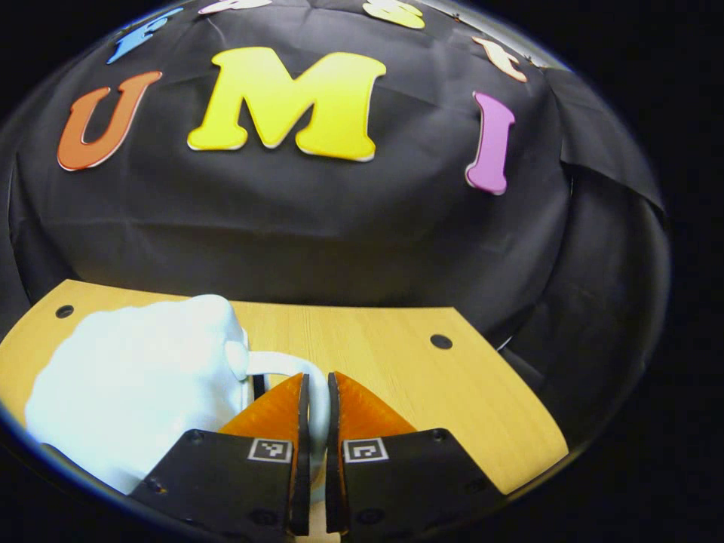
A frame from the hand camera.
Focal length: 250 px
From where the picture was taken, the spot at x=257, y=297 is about 462mm away.
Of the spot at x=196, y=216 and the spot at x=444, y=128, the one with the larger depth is the spot at x=444, y=128.
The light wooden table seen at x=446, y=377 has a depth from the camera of 358mm.
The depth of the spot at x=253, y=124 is 307mm.
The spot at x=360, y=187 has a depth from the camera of 414mm.
